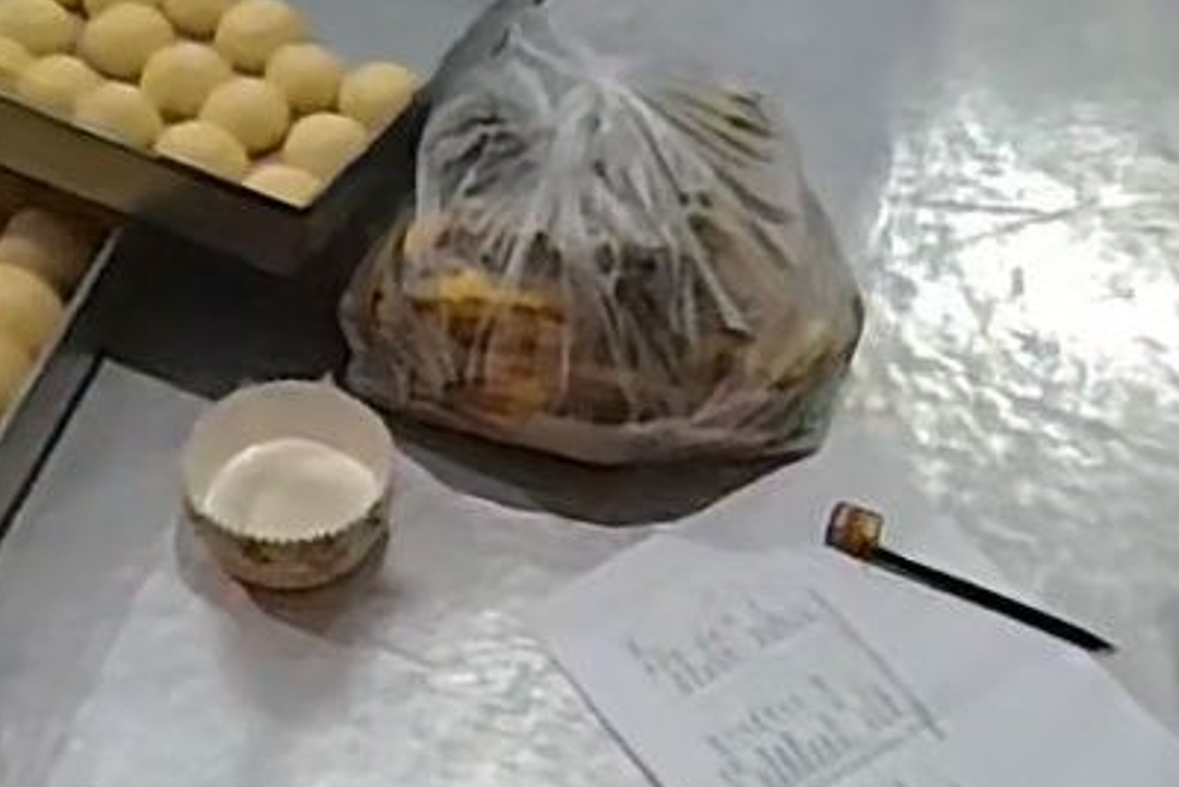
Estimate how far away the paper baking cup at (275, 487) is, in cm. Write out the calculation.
Endpoints: (180, 487), (395, 487)
True span ≈ 9.8 cm
Span in the image = 395 - 180 = 215 px
Focal length ≈ 1710 px
Distance from the camera = focal length × true span / span in the image = 1710 × 9.8 / 215 = 77.9 cm
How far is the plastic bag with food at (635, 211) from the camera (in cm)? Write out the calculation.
Endpoints: (361, 259), (827, 428)
True span ≈ 24.6 cm
Span in the image = √((827 - 361)² + (428 - 259)²) = 496 px
Distance from the camera = focal length × true span / span in the image = 1710 × 24.6 / 496 = 84.8 cm
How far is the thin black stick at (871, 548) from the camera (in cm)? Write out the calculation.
Endpoints: (830, 513), (1111, 654)
True span ≈ 14.8 cm
Span in the image = √((1111 - 830)² + (654 - 513)²) = 314 px
Distance from the camera = focal length × true span / span in the image = 1710 × 14.8 / 314 = 80.6 cm
